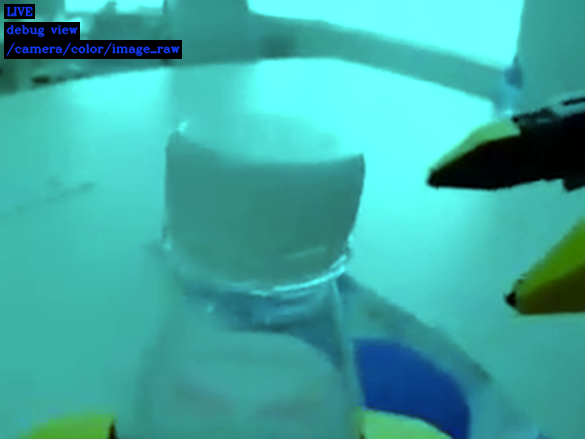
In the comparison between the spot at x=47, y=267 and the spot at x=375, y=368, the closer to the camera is the spot at x=375, y=368.
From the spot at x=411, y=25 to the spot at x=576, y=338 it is 2.18m.
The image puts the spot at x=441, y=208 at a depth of 0.51m.
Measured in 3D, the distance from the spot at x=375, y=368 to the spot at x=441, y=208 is 0.32m.
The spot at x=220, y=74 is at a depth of 1.19m.
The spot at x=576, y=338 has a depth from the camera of 0.31m.
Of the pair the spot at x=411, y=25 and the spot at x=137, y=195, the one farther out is the spot at x=411, y=25.
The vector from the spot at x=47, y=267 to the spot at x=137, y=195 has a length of 0.15m.
